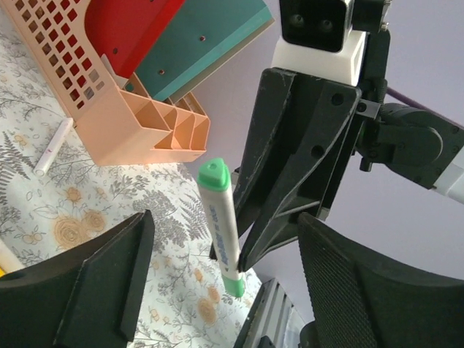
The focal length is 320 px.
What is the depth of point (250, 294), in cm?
58.9
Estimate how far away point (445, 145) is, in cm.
26.8
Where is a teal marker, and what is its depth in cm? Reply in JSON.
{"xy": [213, 175], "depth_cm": 11.4}
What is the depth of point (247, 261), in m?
0.165
